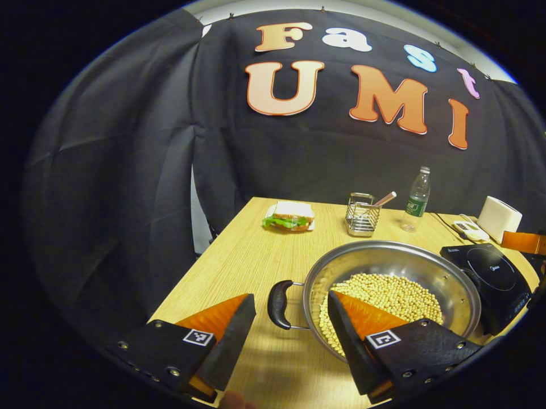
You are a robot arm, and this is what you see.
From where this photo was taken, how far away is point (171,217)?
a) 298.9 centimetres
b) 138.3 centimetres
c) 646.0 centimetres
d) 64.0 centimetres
d)
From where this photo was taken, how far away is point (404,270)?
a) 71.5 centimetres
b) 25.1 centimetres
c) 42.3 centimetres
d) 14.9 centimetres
b)
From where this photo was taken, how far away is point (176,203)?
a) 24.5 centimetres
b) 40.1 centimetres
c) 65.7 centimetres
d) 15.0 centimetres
c)
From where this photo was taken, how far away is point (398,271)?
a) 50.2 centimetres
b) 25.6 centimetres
b)
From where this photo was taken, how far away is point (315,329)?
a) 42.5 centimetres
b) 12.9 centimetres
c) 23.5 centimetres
b)
